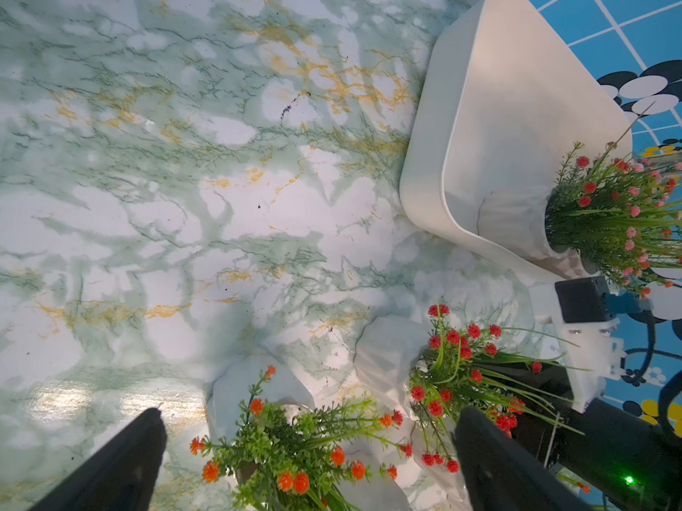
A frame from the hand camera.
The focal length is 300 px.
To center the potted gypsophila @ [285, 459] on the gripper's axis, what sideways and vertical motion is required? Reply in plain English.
For the TCP to aim directly at the potted gypsophila @ [285, 459], the required in-plane correction is 0.010 m left and 0.086 m down.

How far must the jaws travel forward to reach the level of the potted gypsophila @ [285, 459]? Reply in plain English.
The potted gypsophila @ [285, 459] lies ahead of the gripper tips, along the gripper axis, by 0.040 m.

